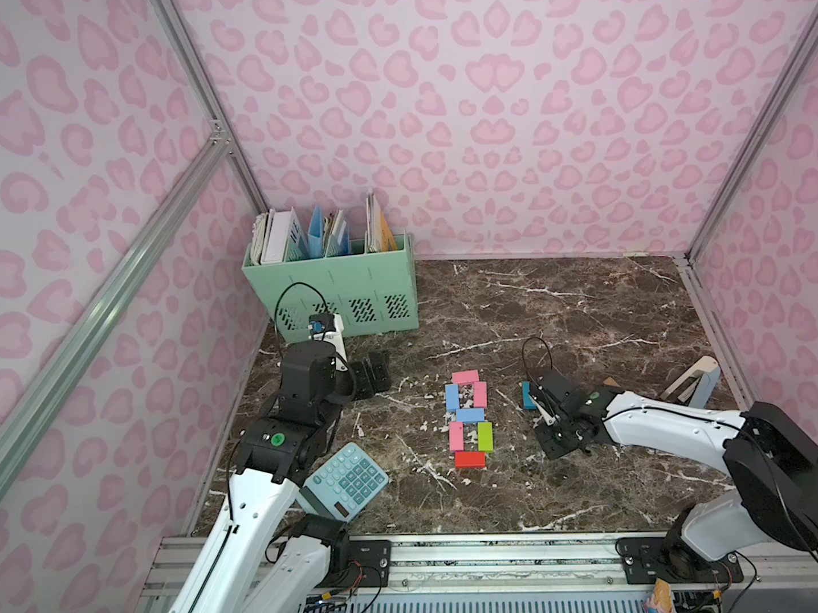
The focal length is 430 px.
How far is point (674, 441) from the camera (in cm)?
53.0
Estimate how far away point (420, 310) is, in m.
1.121
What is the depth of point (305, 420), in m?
0.543
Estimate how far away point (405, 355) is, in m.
1.034
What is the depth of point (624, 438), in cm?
60.3
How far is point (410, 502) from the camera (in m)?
0.822
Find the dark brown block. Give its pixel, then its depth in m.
(545, 374), 0.724 m
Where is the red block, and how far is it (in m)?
(466, 459), 0.867 m
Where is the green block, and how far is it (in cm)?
(485, 430), 90.3 cm
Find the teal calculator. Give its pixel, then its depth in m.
(344, 485), 0.820 m
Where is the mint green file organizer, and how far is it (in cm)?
(374, 291), 95.4 cm
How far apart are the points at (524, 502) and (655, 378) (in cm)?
41.7
